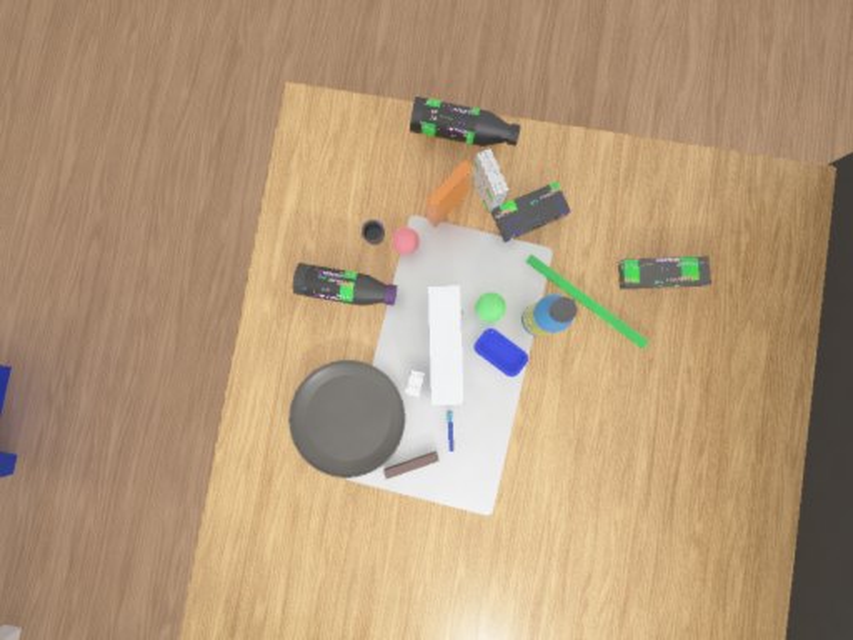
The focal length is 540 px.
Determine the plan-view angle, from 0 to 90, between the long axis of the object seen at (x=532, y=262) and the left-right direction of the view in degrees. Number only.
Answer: 37
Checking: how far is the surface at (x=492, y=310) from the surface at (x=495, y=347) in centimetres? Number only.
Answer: 6
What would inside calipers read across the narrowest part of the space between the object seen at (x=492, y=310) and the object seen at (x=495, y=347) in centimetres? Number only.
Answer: 1
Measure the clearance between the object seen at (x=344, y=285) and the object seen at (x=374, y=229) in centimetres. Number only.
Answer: 5
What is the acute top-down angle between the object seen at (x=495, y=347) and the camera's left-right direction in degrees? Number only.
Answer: 37
